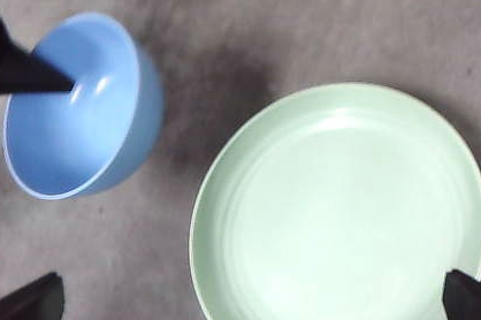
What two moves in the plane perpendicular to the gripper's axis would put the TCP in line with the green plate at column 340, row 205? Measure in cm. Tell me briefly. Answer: You'd move 5.9 cm right and 8.4 cm down.
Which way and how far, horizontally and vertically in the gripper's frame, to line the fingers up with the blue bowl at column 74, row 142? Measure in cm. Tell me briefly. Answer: You'd move 14.3 cm left and 6.2 cm down.
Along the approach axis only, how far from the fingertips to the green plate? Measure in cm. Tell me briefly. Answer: Still 21.7 cm.
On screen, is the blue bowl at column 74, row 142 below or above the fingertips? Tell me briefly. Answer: The blue bowl at column 74, row 142 appears above the fingertips in the frame.
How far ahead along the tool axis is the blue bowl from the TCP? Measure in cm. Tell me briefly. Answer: About 28.8 cm, forward only.
